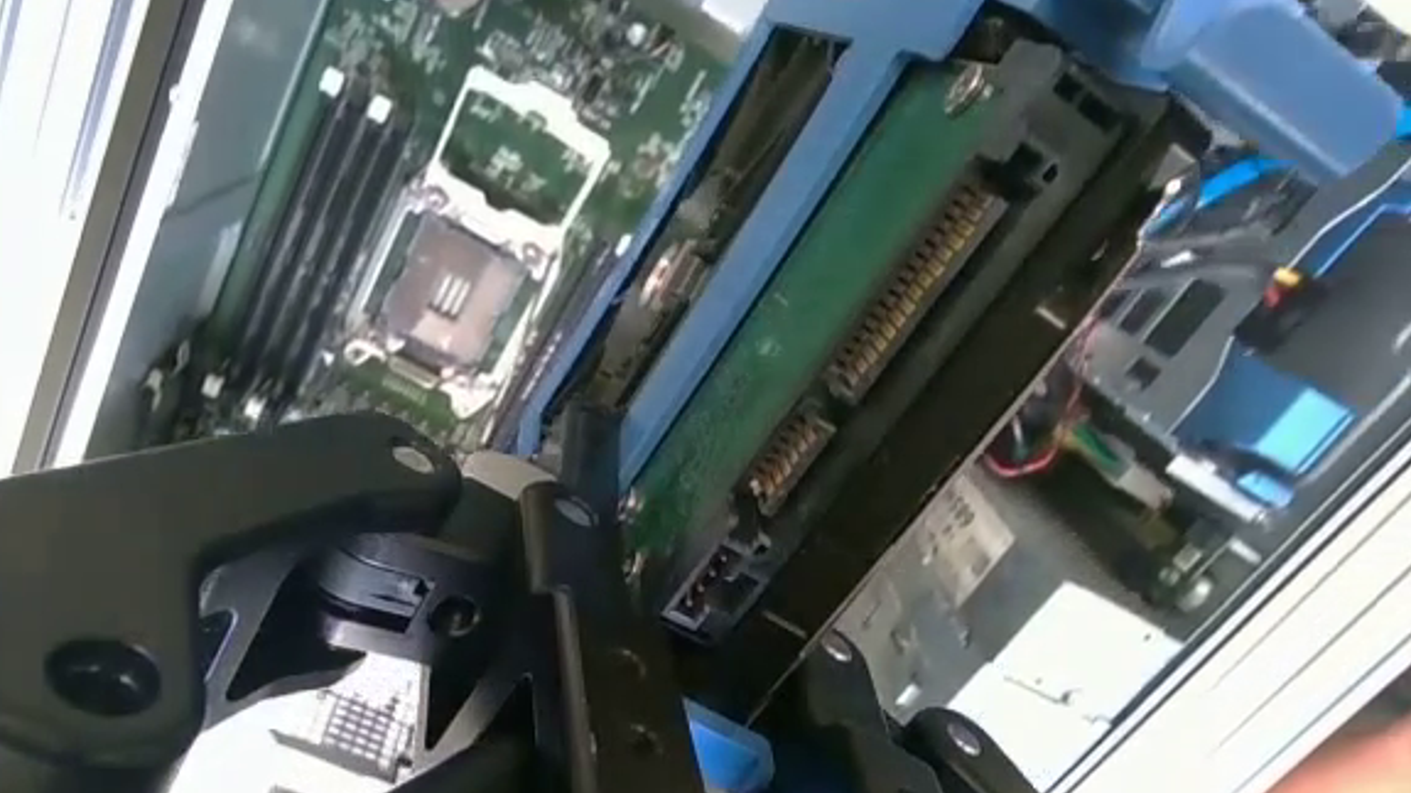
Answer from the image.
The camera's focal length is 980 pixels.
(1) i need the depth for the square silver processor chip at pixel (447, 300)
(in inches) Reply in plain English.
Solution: The estimated depth of the square silver processor chip at pixel (447, 300) from the camera is 18.0 in.
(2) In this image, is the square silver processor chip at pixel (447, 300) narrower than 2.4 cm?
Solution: no
